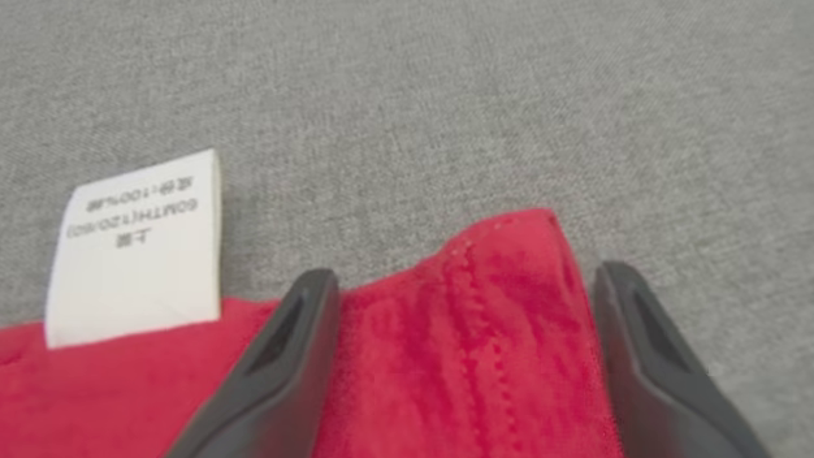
1. Ignoring the half of the frame that the label at <137, 255> is in, which half remains to look at, right or left?
right
2. Suppose the label at <137, 255> gets flicked horizontally so it crosses the whole picture before leaving. Does it go left or right?
right
